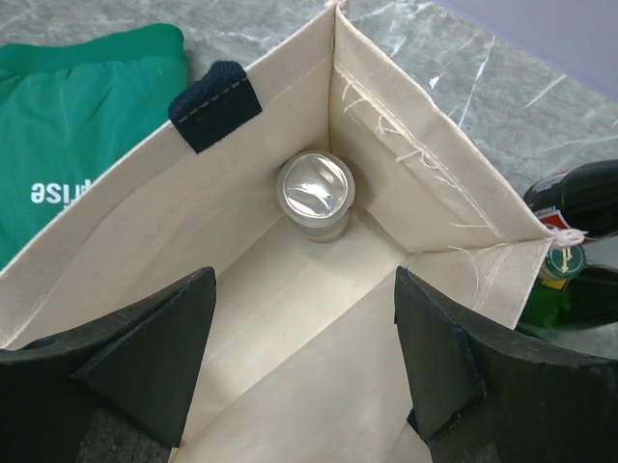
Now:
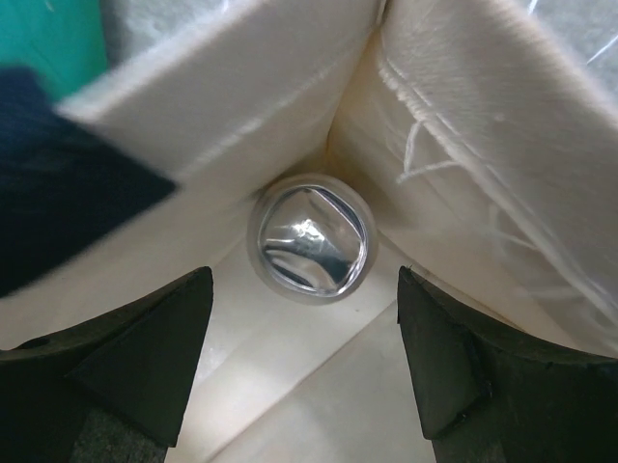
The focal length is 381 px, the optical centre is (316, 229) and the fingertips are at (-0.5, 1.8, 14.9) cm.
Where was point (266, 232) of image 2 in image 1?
[288, 181]
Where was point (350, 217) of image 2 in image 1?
[337, 172]
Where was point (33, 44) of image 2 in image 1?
[148, 93]
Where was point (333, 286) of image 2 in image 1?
[327, 211]
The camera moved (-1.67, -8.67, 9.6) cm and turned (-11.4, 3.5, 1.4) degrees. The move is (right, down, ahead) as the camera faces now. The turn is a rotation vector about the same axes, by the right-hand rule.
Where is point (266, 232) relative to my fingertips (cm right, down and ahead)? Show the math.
In image 1: (288, 181)
Lens distortion: small
With the camera's turn undone = (288, 181) rotated by (11.4, -3.5, -1.4) degrees = (260, 101)
Shift in y = 101 - 232 = -131 px
Pixels from centre = 101 - 229 = -128 px
Depth = (focal length * move down - pixels from centre * move ahead) / shift = (381 * (-8.67) - (-128) * 9.6) / (-131) = (-3303.27 - (-1228.8)) / (-131) = -2074.47 / (-131) = 15.8 cm
Right of the camera = (x - centre x) * depth / focal length = (266 - 316) * 15.8 / 381 = -2.1 cm
Down from the camera = (y - centre y) * depth / focal length = (232 - 229) * 15.8 / 381 = 0.1 cm
Offset = (right, down, depth) - fingertips = (-2.1, 0.1, 15.8) - (-0.5, 1.8, 14.9) = (-1.6, -1.7, 0.9) cm
Is that point where the fingertips would close? no
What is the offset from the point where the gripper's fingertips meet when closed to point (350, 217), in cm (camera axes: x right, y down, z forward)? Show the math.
In image 1: (337, 172)
Lens distortion: small
With the camera's turn undone = (337, 172) rotated by (11.4, -3.5, -1.4) degrees = (312, 91)
Shift in y = 91 - 217 = -126 px
Pixels from centre = 91 - 229 = -138 px
Depth = (focal length * move down - pixels from centre * move ahead) / shift = (381 * (-8.67) - (-138) * 9.6) / (-126) = (-3303.27 - (-1324.8)) / (-126) = -1978.47 / (-126) = 15.7 cm
Right of the camera = (x - centre x) * depth / focal length = (350 - 316) * 15.7 / 381 = 1.4 cm
Down from the camera = (y - centre y) * depth / focal length = (217 - 229) * 15.7 / 381 = -0.5 cm
Offset = (right, down, depth) - fingertips = (1.4, -0.5, 15.7) - (-0.5, 1.8, 14.9) = (1.9, -2.3, 0.8) cm
Is that point where the fingertips would close? no
